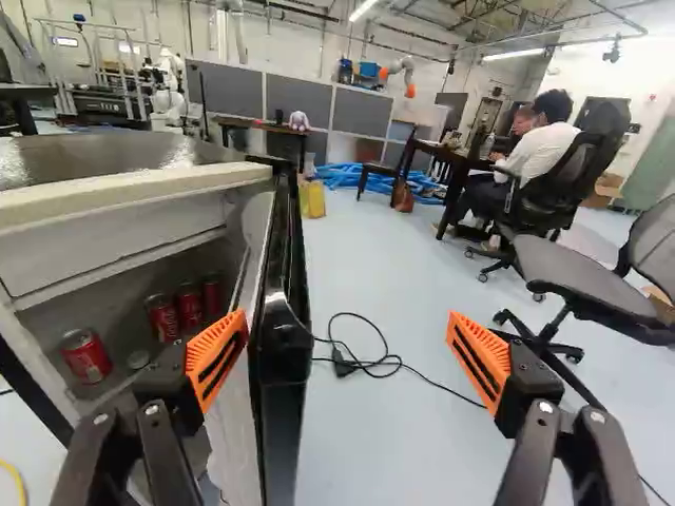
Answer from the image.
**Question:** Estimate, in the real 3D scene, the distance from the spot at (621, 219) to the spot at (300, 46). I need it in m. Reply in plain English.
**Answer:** I'd say 7.89 metres.

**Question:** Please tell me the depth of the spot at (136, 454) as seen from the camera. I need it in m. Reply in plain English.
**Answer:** 0.10 metres, roughly.

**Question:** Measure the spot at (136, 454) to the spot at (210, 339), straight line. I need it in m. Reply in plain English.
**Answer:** 0.06 metres or so.

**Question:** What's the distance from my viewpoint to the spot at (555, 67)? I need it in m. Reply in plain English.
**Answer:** That's 5.40 metres.

